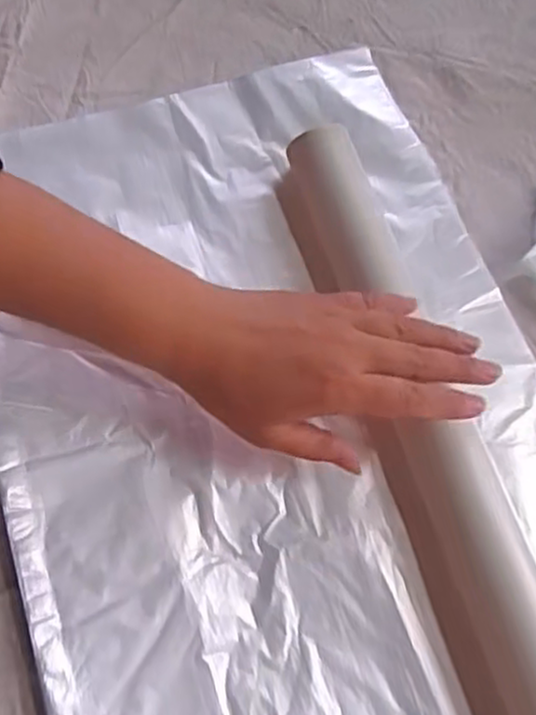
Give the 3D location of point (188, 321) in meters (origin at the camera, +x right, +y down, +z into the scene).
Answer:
(-0.039, -0.018, 0.338)

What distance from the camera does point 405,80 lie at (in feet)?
1.692

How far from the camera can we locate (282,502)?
1.321ft

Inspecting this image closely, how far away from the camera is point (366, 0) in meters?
0.531

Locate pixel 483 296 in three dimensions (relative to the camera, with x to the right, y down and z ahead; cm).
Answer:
(12.3, -3.9, 45.9)

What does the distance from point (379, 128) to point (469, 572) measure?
269 mm

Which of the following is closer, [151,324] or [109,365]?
[151,324]

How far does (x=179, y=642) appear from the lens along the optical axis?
371mm

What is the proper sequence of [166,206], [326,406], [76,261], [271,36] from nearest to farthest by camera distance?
[76,261], [326,406], [166,206], [271,36]

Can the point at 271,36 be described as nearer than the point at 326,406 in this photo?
No

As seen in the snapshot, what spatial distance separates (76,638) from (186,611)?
0.182 ft

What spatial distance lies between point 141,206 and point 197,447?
15.3 centimetres

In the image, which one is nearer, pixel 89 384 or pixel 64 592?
pixel 64 592

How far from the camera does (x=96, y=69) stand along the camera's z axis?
47.1cm

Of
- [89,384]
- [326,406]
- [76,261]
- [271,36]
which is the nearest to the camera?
[76,261]

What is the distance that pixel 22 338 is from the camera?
39.3cm

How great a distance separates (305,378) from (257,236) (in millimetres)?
134

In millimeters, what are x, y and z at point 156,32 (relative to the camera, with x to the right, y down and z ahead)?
(-79, -232, 485)

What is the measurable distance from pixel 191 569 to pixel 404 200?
25.9 cm

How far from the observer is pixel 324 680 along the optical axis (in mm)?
384

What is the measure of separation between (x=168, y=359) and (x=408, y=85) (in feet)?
0.977

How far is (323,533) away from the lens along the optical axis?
40.2 centimetres

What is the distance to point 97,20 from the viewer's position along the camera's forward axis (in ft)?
1.568
